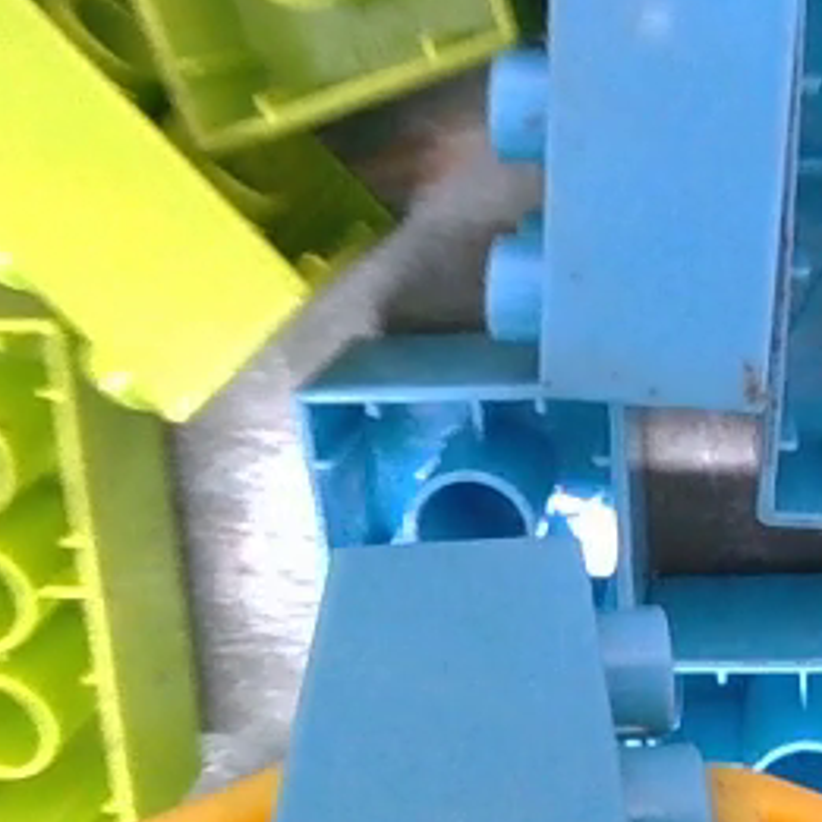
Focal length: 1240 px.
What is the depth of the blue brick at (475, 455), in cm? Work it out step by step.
Actual span ≈ 3.2 cm
Opposite edges: (304, 421), (634, 488)
Apparent span = sqrt((634 - 304)^2 + (488 - 421)^2) = 337 px
Depth = focal length * actual span / apparent span = 1240 * 3.2 / 337 = 11.8 cm
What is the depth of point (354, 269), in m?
0.138
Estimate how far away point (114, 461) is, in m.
0.131
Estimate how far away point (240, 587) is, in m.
0.152
